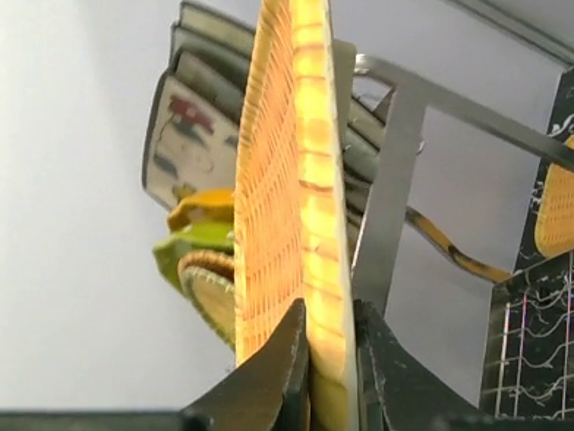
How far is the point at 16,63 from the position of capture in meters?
0.751

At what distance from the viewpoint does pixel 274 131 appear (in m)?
0.213

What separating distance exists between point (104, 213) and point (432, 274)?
458 mm

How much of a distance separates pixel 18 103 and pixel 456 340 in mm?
666

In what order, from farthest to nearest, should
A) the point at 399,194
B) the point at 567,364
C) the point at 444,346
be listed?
1. the point at 444,346
2. the point at 567,364
3. the point at 399,194

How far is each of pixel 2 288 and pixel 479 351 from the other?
641mm

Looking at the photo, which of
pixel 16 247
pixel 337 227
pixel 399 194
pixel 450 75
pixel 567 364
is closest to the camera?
pixel 337 227

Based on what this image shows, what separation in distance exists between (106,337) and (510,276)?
52.3 centimetres

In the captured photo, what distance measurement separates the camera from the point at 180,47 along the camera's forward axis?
44.7 cm

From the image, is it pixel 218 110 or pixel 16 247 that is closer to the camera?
pixel 218 110

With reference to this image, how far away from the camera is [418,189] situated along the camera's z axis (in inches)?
33.23

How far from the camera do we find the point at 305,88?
127 mm

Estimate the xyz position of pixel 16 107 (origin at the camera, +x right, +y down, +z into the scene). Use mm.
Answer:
(-329, -132, 740)

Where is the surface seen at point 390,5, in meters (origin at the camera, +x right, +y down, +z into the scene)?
(0.162, -0.327, 0.885)

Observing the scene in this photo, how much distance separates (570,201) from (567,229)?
0.051 metres

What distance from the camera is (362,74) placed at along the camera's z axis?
0.487 m

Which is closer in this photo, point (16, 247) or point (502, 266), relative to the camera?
point (16, 247)

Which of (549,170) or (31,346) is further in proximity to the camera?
(549,170)

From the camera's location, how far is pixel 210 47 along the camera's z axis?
442mm

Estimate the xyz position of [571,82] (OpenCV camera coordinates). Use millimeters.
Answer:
(467, -218, 896)

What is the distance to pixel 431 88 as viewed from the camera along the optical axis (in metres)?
0.485

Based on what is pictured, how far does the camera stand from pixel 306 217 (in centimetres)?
11.7

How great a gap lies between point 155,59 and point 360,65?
1.289 ft
